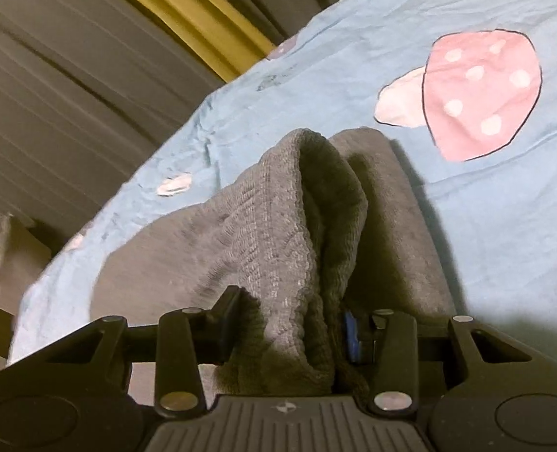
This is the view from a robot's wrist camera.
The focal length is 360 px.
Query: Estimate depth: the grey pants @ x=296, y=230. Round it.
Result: 5 inches
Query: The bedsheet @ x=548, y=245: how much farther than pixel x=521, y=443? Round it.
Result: 4 inches
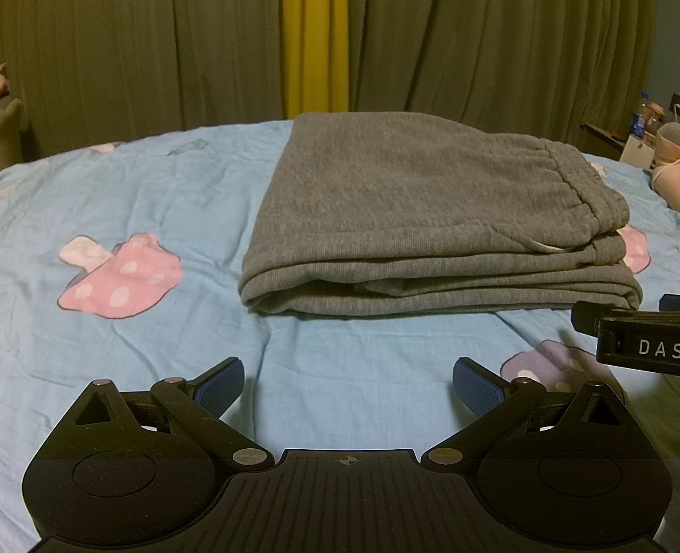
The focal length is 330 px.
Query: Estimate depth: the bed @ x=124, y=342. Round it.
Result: 7 inches
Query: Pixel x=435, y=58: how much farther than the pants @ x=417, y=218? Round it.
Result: 30 inches
